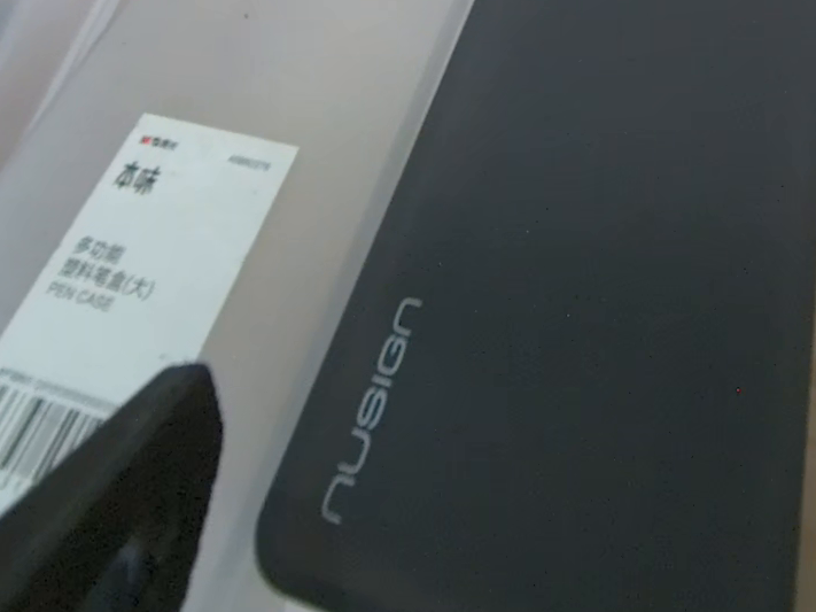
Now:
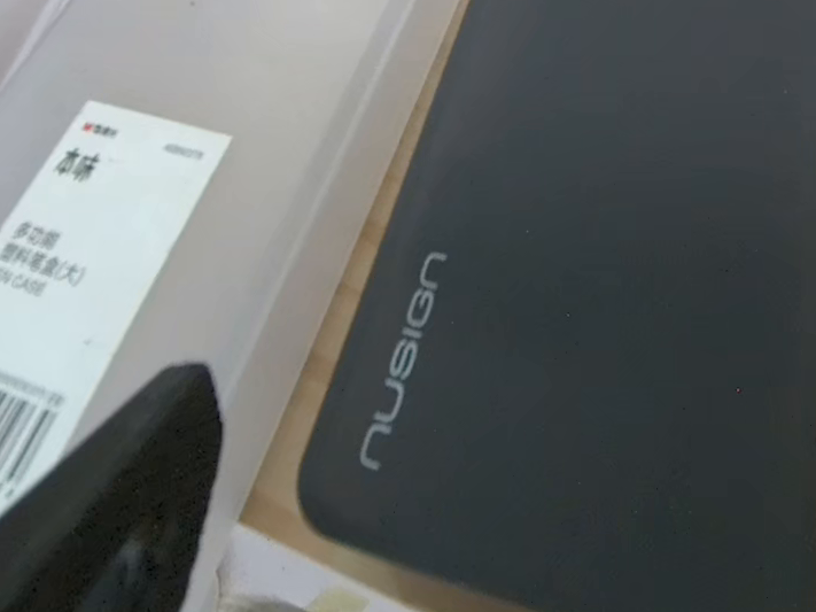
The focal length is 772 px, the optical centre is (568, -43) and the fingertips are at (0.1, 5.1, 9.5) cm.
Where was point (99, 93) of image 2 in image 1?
[154, 106]
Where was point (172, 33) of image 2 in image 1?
[226, 46]
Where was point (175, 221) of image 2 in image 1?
[245, 233]
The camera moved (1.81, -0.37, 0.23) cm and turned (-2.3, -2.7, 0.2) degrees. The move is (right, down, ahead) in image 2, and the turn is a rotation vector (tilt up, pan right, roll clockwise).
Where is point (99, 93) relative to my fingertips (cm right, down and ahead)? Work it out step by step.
In image 1: (154, 106)
Lens distortion: small
Without the rotation = (154, 106) rotated by (2.3, 2.7, -0.2) degrees = (203, 72)
Disparity in x = 203 − 99 = 104 px
Pixels from centre = 203 − 568 = -365 px
Depth = (focal length × move right − pixels from centre × move ahead) ÷ disparity = (772 × 1.81 − (-365) × 0.23) ÷ 104 = (1397.32 − (-83.95)) ÷ 104 = 1481.27 ÷ 104 = 14.2 cm
Right of the camera ≈ -8.7 cm
Down from the camera ≈ 2.3 cm
From the fingertips = (right, down, depth) − fingertips = (-8.7, 2.3, 14.2) − (0.1, 5.1, 9.5) = (-8.8, -2.8, 4.7) cm
Would closing now pinch that exact spot? no
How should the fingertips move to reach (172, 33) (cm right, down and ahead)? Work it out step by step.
In image 1: (226, 46)
Lens distortion: small
Without the rotation = (226, 46) rotated by (2.3, 2.7, -0.2) degrees = (270, 14)
Disparity in x = 270 − 172 = 98 px
Pixels from centre = 270 − 568 = -298 px
Depth = (focal length × move right − pixels from centre × move ahead) ÷ disparity = (772 × 1.81 − (-298) × 0.23) ÷ 98 = (1397.32 − (-68.54)) ÷ 98 = 1465.86 ÷ 98 = 15.0 cm
Right of the camera = (x − centre x) × depth ÷ focal length = (172 − 568) × 15.0 ÷ 772 = -7.7 cm
Down from the camera = (y − centre y) × depth ÷ focal length = (33 − (-43)) × 15.0 ÷ 772 = 1.5 cm
From the fingertips = (right, down, depth) − fingertips = (-7.7, 1.5, 15.0) − (0.1, 5.1, 9.5) = (-7.8, -3.6, 5.5) cm
Would closing now pinch that exact spot? no
